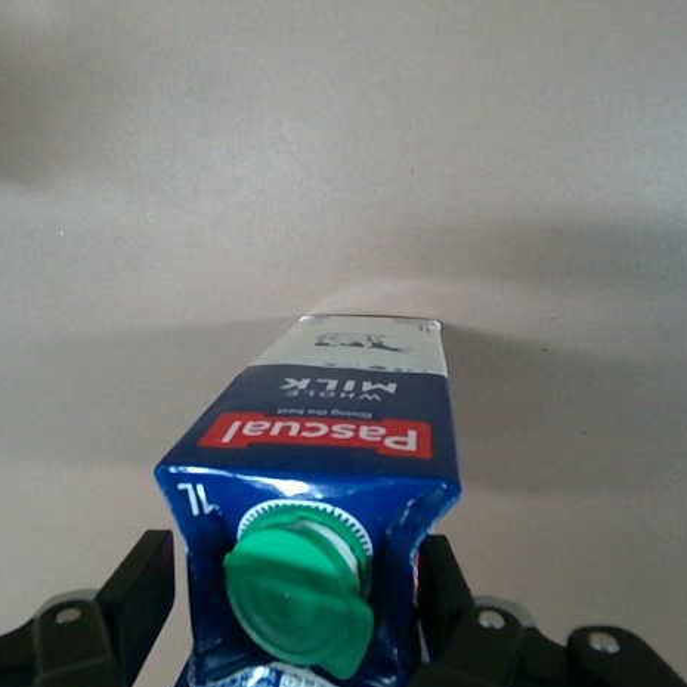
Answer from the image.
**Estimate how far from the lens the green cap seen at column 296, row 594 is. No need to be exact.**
approx. 13 centimeters

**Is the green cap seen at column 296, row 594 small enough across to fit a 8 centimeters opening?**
yep

